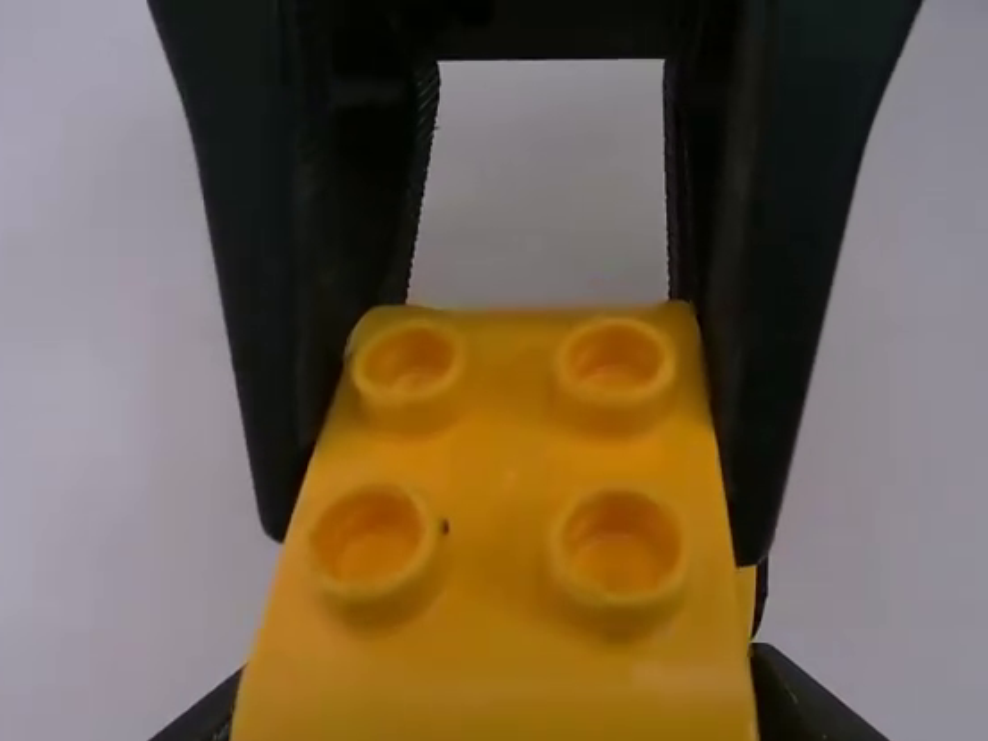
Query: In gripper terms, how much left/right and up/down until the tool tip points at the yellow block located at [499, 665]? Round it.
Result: 0.00 metres to the left and 0.04 metres up in the end effector's frame.
